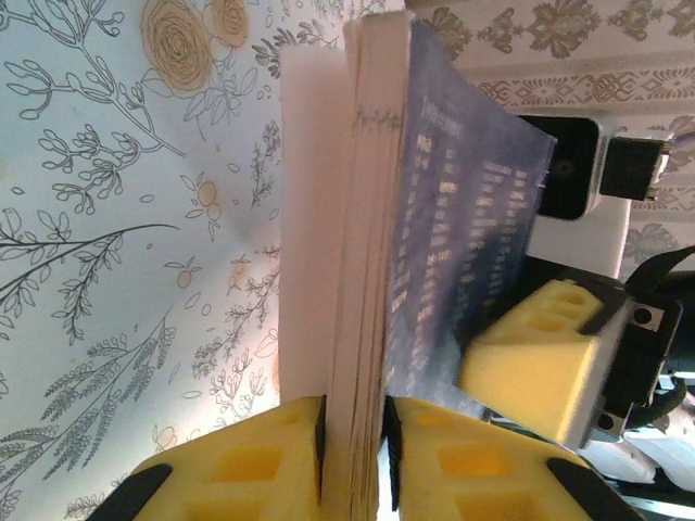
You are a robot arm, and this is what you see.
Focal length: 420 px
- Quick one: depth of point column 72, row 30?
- 140 mm
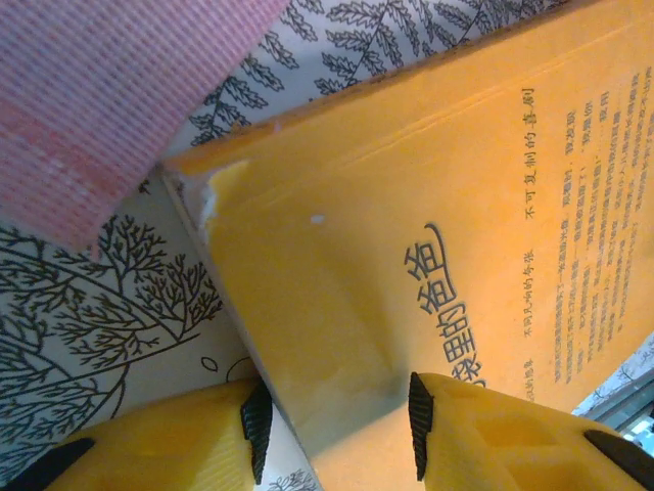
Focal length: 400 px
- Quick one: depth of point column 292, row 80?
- 70 mm
